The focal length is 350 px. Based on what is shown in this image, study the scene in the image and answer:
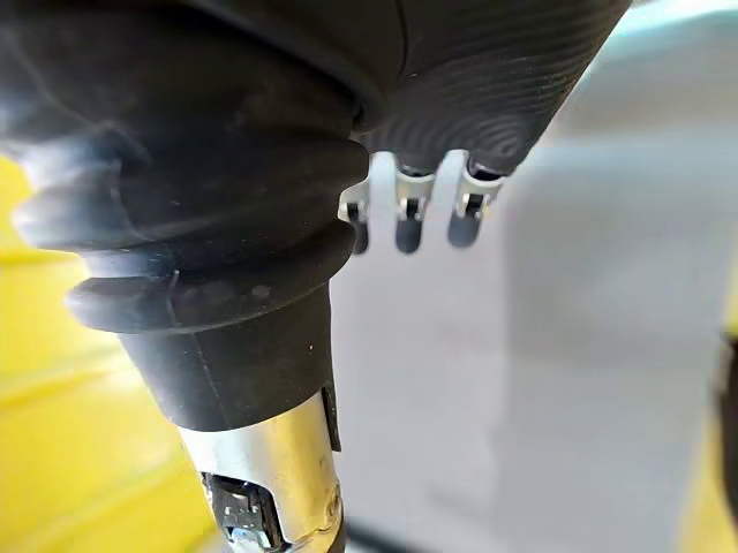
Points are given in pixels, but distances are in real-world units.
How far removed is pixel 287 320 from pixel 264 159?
29 millimetres

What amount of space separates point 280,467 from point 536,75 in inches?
4.10

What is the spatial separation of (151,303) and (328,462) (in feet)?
0.197

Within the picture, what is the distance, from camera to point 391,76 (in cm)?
6.4

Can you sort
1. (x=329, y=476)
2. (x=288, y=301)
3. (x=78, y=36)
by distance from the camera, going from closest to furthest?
(x=78, y=36) < (x=288, y=301) < (x=329, y=476)

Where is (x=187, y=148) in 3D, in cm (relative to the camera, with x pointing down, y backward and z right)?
(-1.9, -4.7, -2.3)

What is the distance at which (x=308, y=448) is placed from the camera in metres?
0.083

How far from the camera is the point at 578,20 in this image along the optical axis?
0.065 metres

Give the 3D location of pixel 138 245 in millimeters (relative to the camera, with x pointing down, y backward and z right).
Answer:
(-7, -53, -34)

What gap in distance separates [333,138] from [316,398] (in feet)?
0.180

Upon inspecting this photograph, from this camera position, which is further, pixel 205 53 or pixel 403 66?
pixel 403 66

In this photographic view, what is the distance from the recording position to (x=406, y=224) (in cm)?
19.9

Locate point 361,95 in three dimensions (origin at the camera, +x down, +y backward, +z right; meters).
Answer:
(-0.034, -0.061, 0.000)

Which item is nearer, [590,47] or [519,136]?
[590,47]

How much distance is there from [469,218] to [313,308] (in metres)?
0.138

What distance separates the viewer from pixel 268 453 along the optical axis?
7.9cm

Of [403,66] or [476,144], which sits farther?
[476,144]

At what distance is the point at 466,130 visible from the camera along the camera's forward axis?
3.74 inches

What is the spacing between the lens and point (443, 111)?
86mm

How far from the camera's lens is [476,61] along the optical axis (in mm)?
70

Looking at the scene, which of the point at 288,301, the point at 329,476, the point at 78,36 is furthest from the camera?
the point at 329,476

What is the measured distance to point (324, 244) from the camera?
0.067 m
